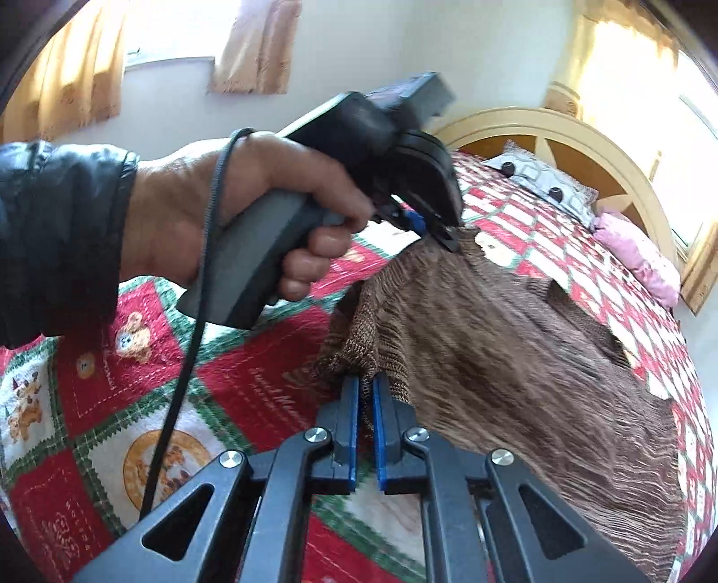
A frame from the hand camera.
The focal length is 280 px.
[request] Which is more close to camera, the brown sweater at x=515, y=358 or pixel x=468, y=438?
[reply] Looks like pixel x=468, y=438.
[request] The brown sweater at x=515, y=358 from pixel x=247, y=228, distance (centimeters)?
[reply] roughly 19.2 cm
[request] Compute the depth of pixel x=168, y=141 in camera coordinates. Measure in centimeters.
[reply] It's about 83.5 cm away.
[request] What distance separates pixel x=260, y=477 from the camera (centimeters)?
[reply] About 6.3 cm.
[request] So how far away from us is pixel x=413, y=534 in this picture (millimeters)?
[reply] It's roughly 92 mm from the lens.
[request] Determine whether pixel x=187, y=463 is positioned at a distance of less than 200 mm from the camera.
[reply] yep
